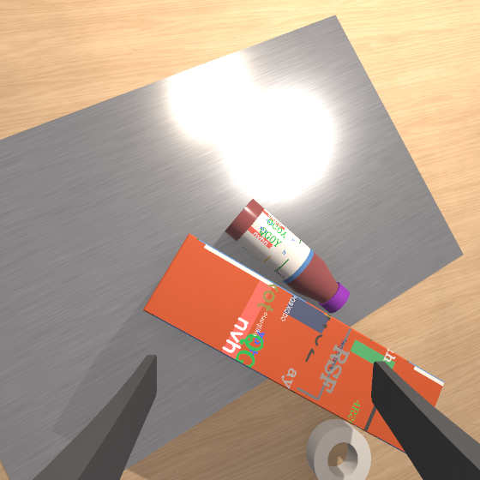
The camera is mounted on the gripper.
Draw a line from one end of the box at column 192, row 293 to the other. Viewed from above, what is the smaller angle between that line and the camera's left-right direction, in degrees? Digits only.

29

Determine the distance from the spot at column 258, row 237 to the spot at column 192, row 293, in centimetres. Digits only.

11.3

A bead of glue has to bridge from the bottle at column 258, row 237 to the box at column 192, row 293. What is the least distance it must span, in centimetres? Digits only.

1.5

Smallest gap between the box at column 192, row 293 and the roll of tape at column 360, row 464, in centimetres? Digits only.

2.4

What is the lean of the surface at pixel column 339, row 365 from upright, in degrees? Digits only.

90

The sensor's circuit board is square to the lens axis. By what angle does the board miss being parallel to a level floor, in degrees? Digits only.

12

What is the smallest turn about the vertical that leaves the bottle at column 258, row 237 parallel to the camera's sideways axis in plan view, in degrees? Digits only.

40

